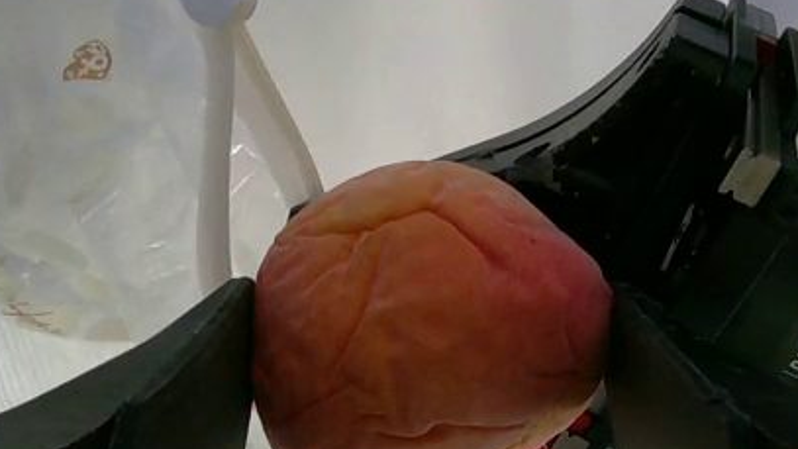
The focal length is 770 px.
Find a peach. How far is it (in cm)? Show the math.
Pixel: (404, 300)
Opposite edges: (255, 382), (599, 267)
Apparent size = √((599 − 255)² + (382 − 267)²) = 363 px
Physical size ≈ 6.2 cm
Distance = focal length × physical size / apparent size = 770 × 6.2 / 363 = 13.2 cm
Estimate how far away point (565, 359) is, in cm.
12.7
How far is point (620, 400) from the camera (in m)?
0.129
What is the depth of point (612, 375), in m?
0.133
